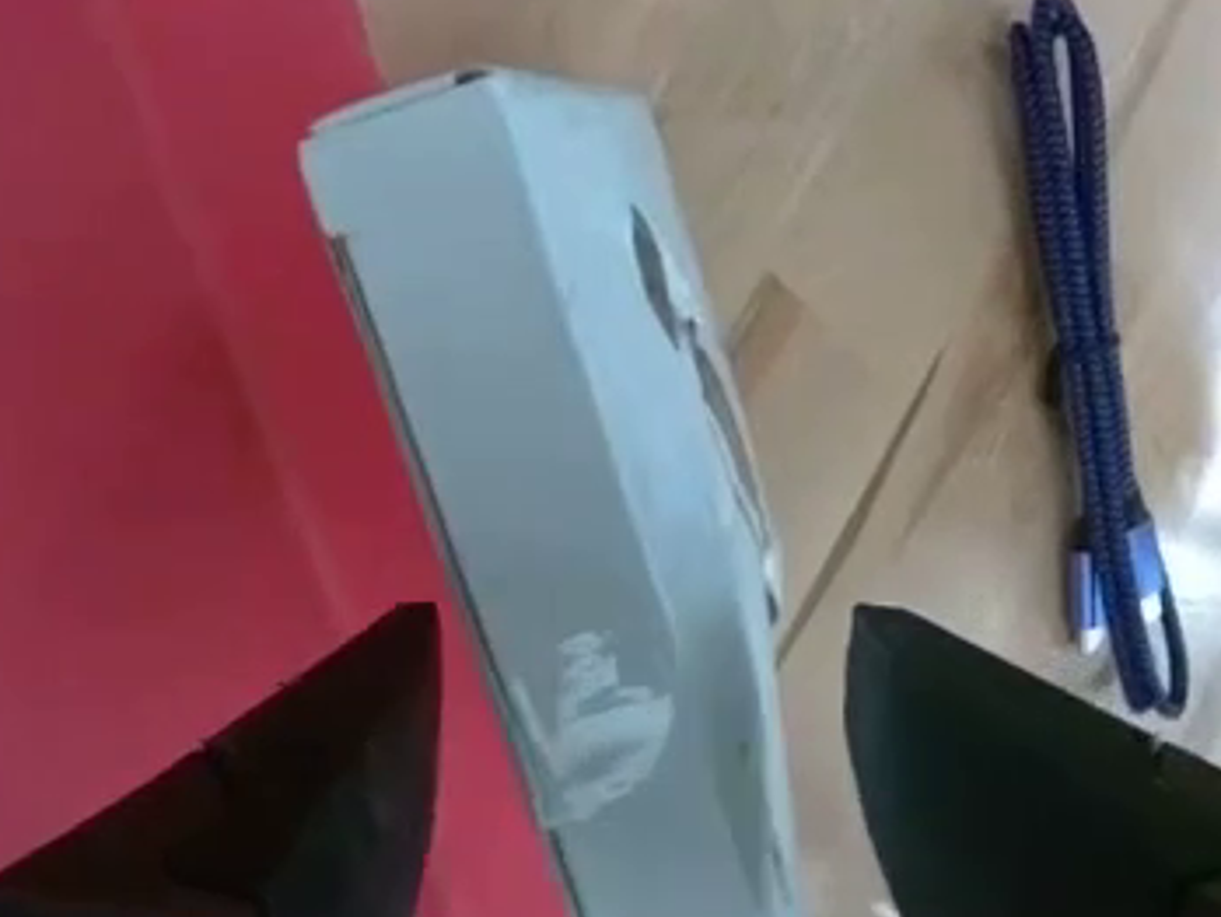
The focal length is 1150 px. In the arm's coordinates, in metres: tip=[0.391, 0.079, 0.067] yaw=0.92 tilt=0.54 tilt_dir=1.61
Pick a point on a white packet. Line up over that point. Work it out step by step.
White packet: at (561, 547)
Going straight down, the gripper lands at: (667, 660)
Offset right in the picture: about -0.019 m
Offset up in the picture: about 0.013 m
Picture right, in the arm's axes = (cos(yaw), sin(yaw)) = (cos(0.92), sin(0.92)) = (0.606, 0.796)
Picture up, in the arm's axes = (-sin(yaw), cos(yaw)) = (-0.796, 0.606)
Move = offset right * picture right + offset up * picture up = -0.019 * (0.606, 0.796) + 0.013 * (-0.796, 0.606) = (-0.022, -0.007) m
Target = tip + move = (0.391, 0.079) + (-0.022, -0.007) = (0.369, 0.072) m
Length of the move = sqrt((-0.022)^2 + (-0.007)^2) = 0.023 m
Lined up already (within 0.02 m)? 0.023 >= 0.02, so no
